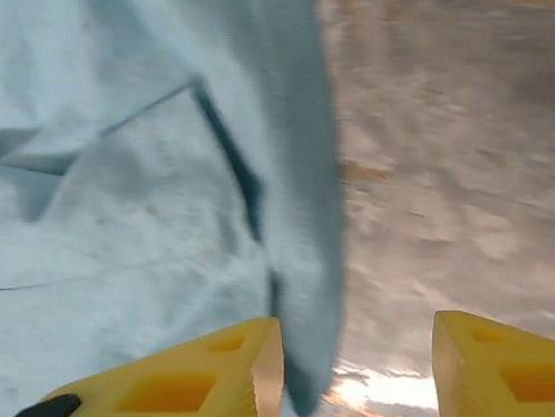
the cloth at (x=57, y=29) L-R distance from jaws:
9.4 centimetres left
EE-frame vertical error the cloth:
3.8 centimetres up
the cloth offset from the fingertips along pointing direction:
9.1 centimetres
